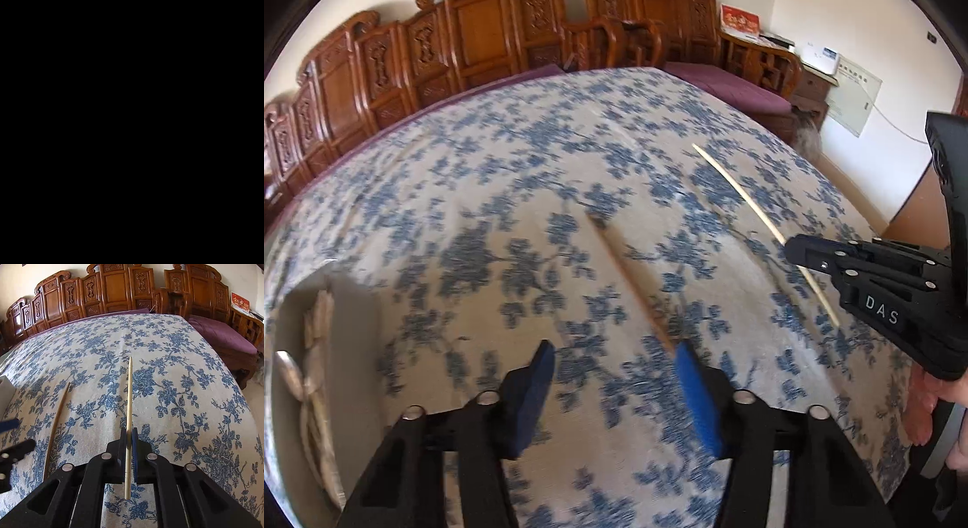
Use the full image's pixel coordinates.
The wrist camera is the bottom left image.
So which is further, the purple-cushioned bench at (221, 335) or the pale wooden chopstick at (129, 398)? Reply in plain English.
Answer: Farther: the purple-cushioned bench
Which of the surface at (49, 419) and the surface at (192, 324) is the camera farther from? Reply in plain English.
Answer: The more distant is the surface at (192, 324).
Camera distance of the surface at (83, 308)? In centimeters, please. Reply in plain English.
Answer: Its depth is about 94.7 cm.
